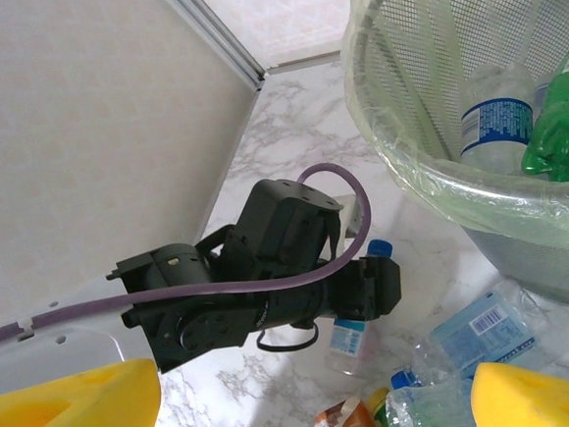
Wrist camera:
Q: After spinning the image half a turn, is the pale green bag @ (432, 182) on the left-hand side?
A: Yes
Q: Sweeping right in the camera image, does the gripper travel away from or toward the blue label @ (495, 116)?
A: Toward
